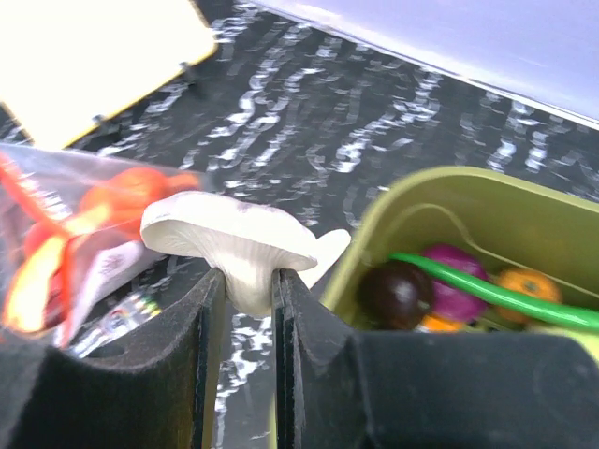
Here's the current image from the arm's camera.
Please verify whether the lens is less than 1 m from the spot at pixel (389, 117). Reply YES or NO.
YES
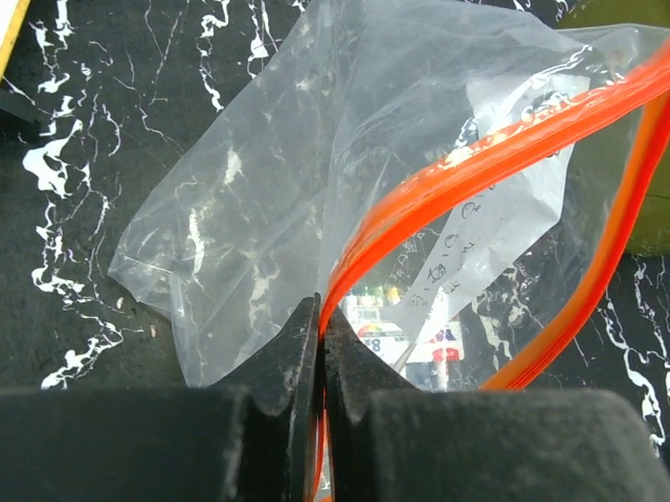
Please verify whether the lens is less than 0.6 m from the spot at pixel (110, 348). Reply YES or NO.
YES
